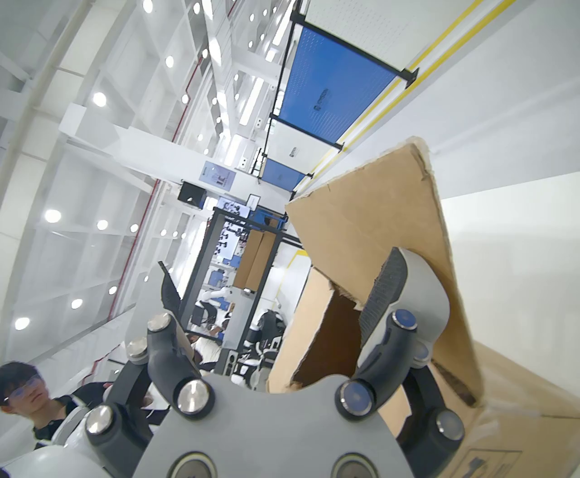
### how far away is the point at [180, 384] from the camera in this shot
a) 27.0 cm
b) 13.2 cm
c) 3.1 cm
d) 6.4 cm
d) 6.4 cm

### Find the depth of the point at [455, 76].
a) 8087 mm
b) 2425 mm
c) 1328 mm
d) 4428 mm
c) 1328 mm

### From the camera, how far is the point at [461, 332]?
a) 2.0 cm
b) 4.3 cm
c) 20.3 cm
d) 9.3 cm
d) 9.3 cm

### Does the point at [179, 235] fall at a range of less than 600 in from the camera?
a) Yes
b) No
a) Yes

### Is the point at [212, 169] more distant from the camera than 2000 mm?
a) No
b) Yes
b) Yes

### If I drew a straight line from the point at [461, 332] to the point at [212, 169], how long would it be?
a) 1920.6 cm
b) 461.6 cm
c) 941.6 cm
b) 461.6 cm

